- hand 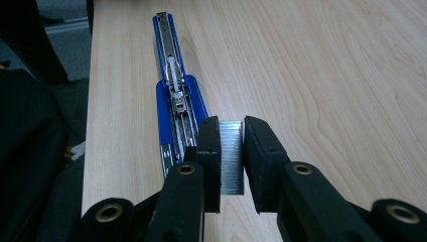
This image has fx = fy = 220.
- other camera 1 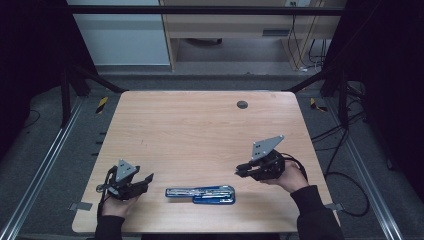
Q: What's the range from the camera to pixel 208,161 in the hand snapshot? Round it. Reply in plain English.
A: The camera sees pixel 208,161 in the hand snapshot at a depth of 8 cm.
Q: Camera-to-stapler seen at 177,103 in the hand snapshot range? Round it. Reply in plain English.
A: From the lens, the stapler seen at 177,103 in the hand snapshot is about 22 cm away.
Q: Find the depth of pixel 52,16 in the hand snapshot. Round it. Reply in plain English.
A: Pixel 52,16 in the hand snapshot has a depth from the camera of 131 cm.
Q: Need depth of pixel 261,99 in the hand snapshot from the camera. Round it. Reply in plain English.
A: Relative to the camera, pixel 261,99 in the hand snapshot sits at a depth of 26 cm.
